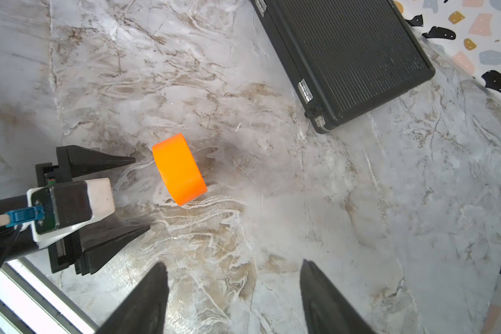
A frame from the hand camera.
Give your best guess for how wide the orange half-round at [179, 171] is.
[a] 0.015 meters [b] 0.032 meters [c] 0.022 meters
[b] 0.032 meters

How long is the orange half-round at [179, 171], as best you can tell?
[a] 0.241 meters [b] 0.120 meters [c] 0.060 meters
[c] 0.060 meters

Work out how far the black case at [352, 56] is from the orange half-round at [179, 171].
[a] 1.173 meters [b] 0.601 meters [c] 2.289 meters [d] 0.308 meters
[d] 0.308 meters

What's the range from the camera to the black case at [352, 56]?
[a] 0.624 meters [b] 0.337 meters
[b] 0.337 meters

Depth of the orange half-round at [179, 171] from the viewer?
[a] 0.201 meters [b] 0.293 meters
[a] 0.201 meters

